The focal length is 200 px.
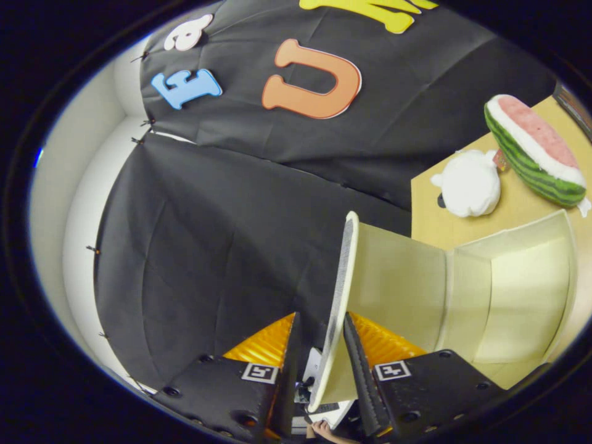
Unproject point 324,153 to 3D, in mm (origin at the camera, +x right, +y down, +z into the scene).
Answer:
(116, -344, 813)

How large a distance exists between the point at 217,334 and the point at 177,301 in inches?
10.84

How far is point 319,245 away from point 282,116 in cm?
66.6

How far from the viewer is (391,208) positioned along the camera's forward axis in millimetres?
944

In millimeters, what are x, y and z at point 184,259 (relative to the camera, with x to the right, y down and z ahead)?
(-563, 208, 862)

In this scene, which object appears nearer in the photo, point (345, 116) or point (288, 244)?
point (345, 116)

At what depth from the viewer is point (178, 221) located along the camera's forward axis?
0.901 m

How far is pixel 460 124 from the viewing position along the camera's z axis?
39.4 cm

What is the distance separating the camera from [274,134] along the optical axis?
809 mm

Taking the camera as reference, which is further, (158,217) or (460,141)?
(158,217)

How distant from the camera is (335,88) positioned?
1.628ft

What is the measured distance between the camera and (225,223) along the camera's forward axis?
91.1 centimetres

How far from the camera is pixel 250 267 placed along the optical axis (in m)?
0.884

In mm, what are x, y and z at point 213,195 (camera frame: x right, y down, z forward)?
(-419, -149, 928)

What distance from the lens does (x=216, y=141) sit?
968 mm

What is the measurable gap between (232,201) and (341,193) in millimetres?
535

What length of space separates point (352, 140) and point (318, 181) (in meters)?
0.321

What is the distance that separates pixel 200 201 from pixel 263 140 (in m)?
0.457

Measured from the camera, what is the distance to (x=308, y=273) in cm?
88.4

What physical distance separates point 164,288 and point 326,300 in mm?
844
